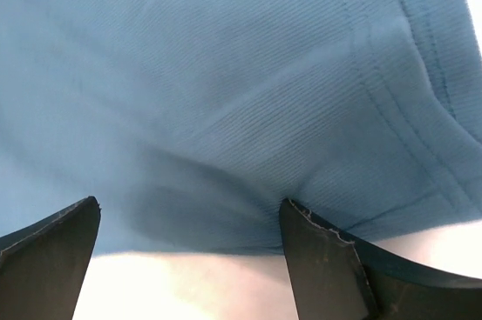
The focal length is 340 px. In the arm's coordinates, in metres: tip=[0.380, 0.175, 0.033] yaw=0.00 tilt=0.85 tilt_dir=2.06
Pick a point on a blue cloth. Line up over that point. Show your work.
Blue cloth: pixel (192, 91)
Going straight down, the gripper lands at: (206, 200)
Offset right in the image ≈ -0.007 m
Offset up in the image ≈ 0.051 m
Image right, in the arm's axes = (cos(yaw), sin(yaw)) = (cos(0.00), sin(0.00)) = (1.000, 0.000)
Image up, in the arm's axes = (-sin(yaw), cos(yaw)) = (0.000, 1.000)
Move = offset right * image right + offset up * image up = -0.007 * (1.000, 0.000) + 0.051 * (0.000, 1.000) = (-0.007, 0.051) m
Target = tip + move = (0.380, 0.175) + (-0.007, 0.051) = (0.373, 0.226) m
Distance to move = sqrt((-0.007)^2 + 0.051^2) = 0.051 m
Already lined up (within 0.02 m)? 0.051 >= 0.02, so no
